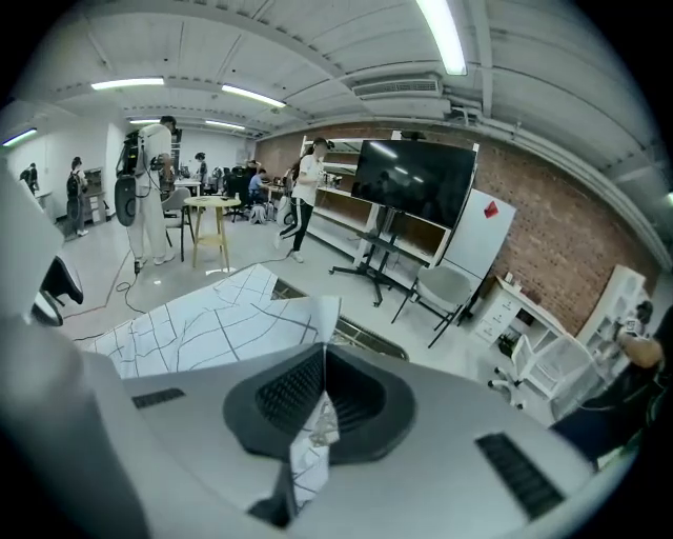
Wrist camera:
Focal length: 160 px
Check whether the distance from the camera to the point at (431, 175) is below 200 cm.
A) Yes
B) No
A) Yes
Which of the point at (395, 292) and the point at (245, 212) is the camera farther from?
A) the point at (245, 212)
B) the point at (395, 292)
A) the point at (245, 212)
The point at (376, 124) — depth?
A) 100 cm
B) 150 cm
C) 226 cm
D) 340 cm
C) 226 cm
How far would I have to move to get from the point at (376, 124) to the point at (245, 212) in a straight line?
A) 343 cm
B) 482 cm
A) 343 cm
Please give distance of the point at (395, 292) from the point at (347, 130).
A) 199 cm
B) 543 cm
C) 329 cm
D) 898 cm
C) 329 cm
